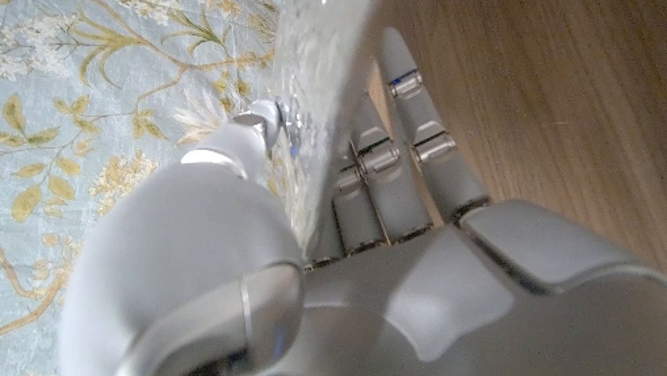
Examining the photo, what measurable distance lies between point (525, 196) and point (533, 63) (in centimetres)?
10.8

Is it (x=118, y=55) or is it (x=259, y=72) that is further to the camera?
(x=259, y=72)

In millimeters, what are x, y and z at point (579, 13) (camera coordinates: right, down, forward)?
(192, -125, 224)

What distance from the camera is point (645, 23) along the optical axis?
0.634ft

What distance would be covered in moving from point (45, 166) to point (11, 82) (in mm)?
127

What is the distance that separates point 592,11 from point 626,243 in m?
0.158

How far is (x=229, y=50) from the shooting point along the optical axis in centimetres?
58.8

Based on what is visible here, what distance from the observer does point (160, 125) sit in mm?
465

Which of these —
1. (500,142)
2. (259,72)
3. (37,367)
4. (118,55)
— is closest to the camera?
(500,142)

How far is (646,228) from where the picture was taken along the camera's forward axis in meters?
0.197

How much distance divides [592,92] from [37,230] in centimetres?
57.8

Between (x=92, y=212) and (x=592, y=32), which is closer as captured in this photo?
(x=592, y=32)

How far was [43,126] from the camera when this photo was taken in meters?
0.390

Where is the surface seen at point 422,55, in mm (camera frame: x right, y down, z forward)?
(113, -155, 369)

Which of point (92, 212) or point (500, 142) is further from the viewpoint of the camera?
point (92, 212)

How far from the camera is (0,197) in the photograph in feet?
1.137

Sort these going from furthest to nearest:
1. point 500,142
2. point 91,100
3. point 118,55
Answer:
point 118,55
point 91,100
point 500,142

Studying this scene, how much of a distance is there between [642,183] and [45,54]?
696 millimetres

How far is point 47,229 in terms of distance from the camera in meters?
0.356

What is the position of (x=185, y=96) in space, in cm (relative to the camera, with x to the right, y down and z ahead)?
(-25.9, -14.8, 50.5)

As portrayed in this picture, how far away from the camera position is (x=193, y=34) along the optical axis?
0.561 m

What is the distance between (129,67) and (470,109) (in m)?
0.521

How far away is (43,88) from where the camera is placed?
1.331ft
